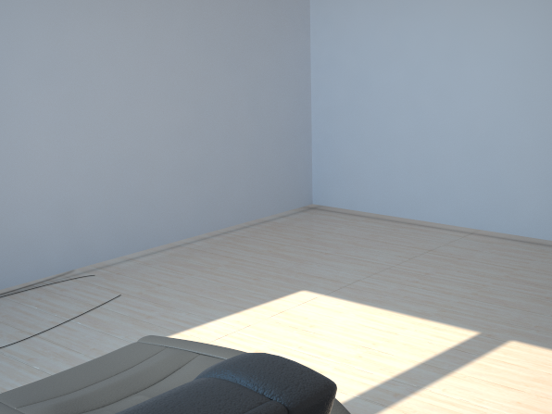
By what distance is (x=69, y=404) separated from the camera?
209cm

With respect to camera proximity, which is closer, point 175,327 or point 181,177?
point 175,327

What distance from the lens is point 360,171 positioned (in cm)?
707

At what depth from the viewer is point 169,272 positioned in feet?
18.4

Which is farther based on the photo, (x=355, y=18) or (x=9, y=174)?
(x=355, y=18)

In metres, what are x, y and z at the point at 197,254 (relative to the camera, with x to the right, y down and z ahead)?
(-0.57, 0.34, 6.05)

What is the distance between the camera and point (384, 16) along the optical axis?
6.64 meters

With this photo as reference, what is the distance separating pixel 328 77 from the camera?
23.4ft

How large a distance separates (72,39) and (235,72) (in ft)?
5.09

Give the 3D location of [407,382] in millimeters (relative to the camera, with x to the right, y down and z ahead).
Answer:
(602, 804, 3804)

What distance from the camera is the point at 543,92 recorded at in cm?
587

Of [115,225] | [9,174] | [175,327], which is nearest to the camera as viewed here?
[175,327]

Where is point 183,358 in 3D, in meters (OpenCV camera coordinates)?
(-0.26, 0.42, 2.34)

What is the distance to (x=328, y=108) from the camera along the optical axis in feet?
23.6

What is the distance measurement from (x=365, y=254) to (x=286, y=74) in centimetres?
189

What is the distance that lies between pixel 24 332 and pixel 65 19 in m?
2.01

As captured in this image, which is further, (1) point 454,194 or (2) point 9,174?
(1) point 454,194

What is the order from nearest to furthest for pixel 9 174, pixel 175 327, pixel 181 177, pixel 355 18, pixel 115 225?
pixel 175 327 → pixel 9 174 → pixel 115 225 → pixel 181 177 → pixel 355 18

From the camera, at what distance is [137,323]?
4.66 meters

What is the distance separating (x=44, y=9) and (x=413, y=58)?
9.54 feet

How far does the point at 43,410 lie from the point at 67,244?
11.8ft

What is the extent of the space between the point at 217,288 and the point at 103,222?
1033mm

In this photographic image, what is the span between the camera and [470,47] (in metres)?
6.18
